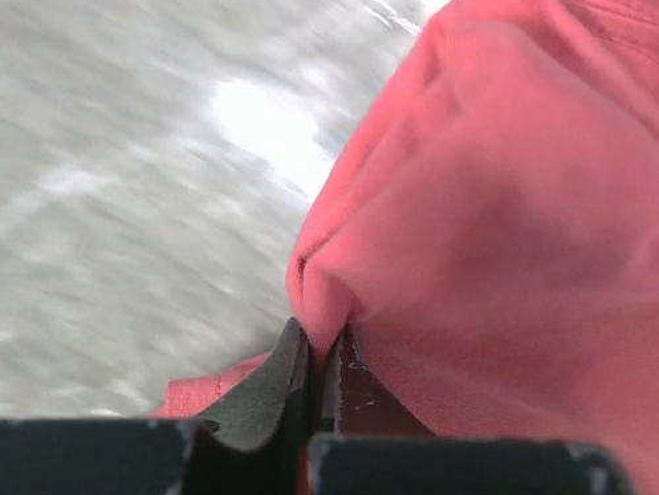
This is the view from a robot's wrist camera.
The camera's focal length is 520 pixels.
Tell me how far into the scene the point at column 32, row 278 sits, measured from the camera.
18.9 centimetres
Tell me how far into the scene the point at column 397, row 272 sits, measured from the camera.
13.5 centimetres
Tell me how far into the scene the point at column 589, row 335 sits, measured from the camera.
13.3 centimetres
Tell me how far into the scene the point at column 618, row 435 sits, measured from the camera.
13.9 centimetres
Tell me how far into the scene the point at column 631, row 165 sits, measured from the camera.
12.1 centimetres
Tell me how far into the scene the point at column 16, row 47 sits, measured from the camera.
16.6 centimetres
